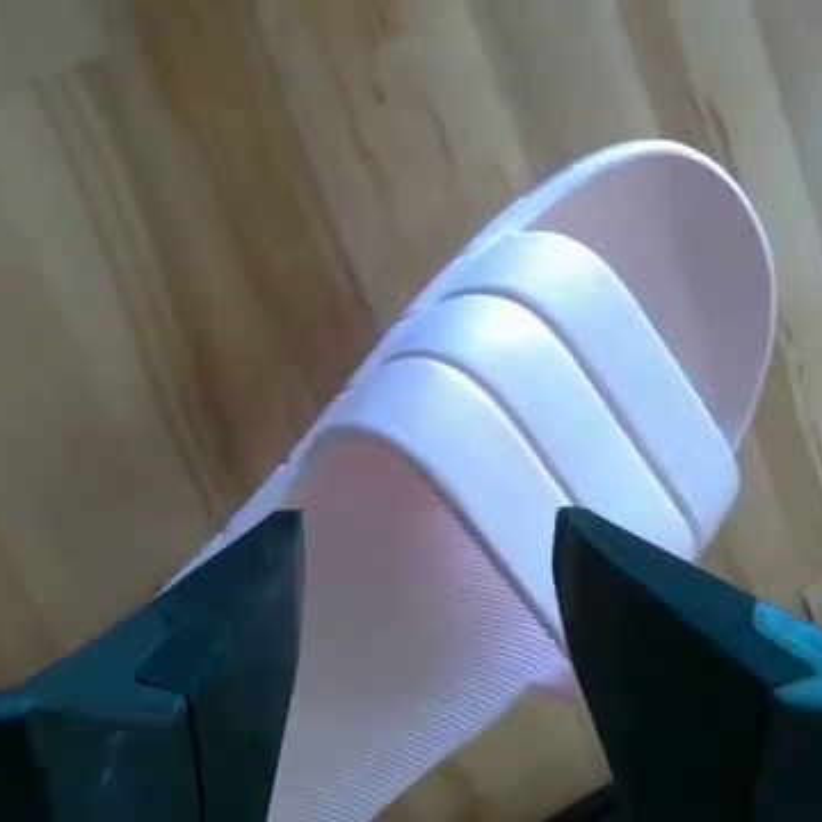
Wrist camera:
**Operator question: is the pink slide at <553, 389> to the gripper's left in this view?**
No

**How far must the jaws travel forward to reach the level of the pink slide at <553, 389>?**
61mm

